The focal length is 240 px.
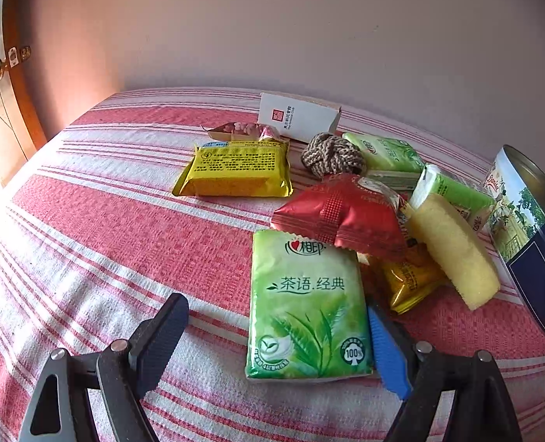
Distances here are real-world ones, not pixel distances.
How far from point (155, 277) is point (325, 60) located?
344 mm

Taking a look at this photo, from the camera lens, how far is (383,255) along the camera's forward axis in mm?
98

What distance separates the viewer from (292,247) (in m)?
0.11

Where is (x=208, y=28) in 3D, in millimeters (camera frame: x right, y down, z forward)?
(-99, -305, 276)

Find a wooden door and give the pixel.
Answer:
(14, 119)

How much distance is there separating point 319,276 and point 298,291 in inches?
0.47

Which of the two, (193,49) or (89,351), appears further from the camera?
(193,49)

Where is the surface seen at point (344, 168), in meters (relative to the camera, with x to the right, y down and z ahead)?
(0.048, -0.035, 0.153)

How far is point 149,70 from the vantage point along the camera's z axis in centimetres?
34.3

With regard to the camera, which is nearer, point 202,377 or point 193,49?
point 202,377

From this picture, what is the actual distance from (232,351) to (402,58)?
0.39 m

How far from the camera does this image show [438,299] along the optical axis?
0.406 ft

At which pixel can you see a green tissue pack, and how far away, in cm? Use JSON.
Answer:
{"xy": [307, 306], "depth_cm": 9.5}

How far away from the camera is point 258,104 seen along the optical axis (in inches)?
11.46

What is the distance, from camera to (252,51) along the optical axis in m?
0.30

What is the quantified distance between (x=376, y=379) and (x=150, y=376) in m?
0.10

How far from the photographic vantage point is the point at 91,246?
5.28 inches

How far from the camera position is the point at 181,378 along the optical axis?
9.0 cm

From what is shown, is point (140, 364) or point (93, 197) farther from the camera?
point (93, 197)
